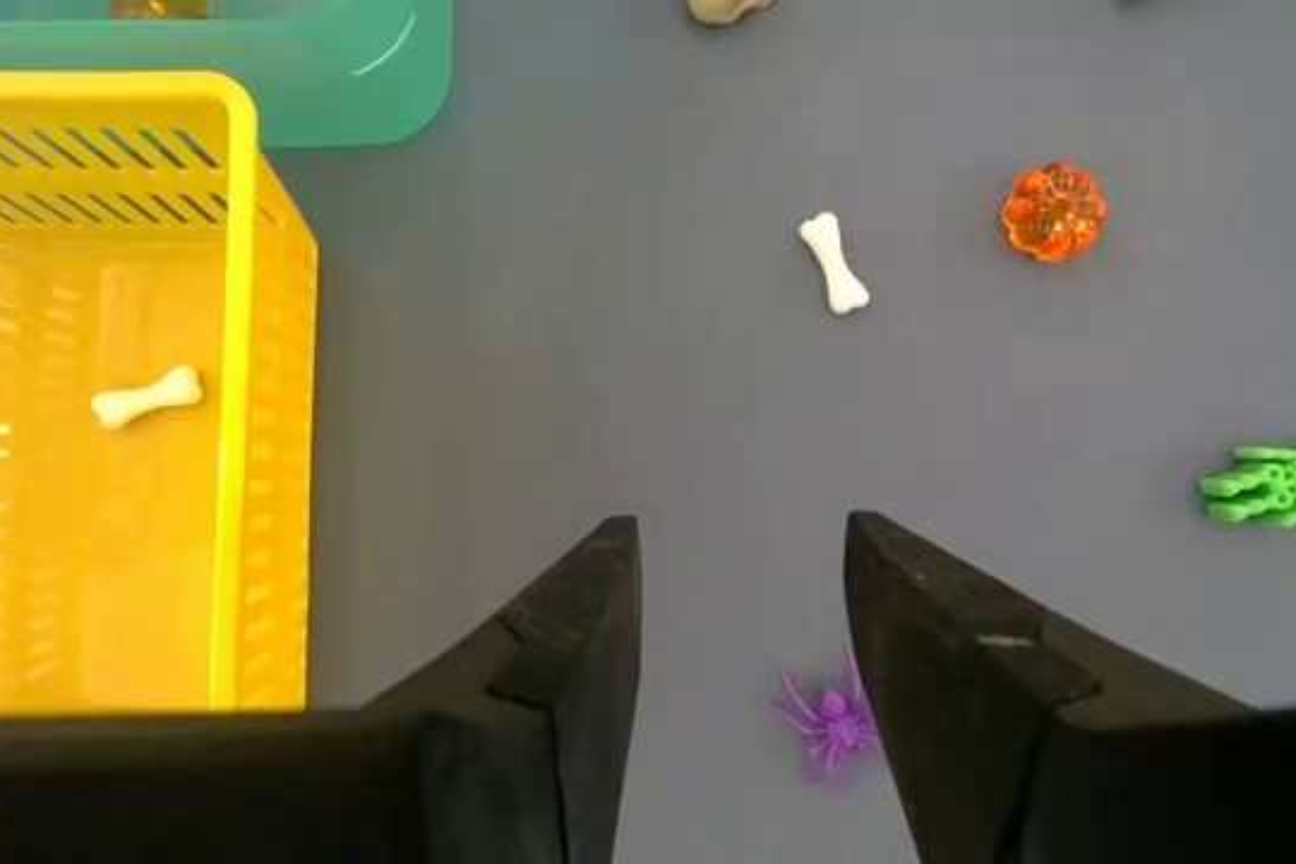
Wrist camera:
**Question:** To help someone find the white bone, should I tell them to look right of the pumpkin in the image?
**Answer:** no

**Question:** If the box drawn around the purple spider is expanded until it covers the pumpkin too, which vertical edge of the box stays where it was, the left or right one?
**Answer:** left

**Question:** Which side of the white bone, left or right, should a spoon go if it must sit between the white bone and the purple spider in the picture?
**Answer:** right

**Question:** To make the centring error on the yellow basket at column 68, row 109 worse, should the camera be rotated right or left?
**Answer:** right

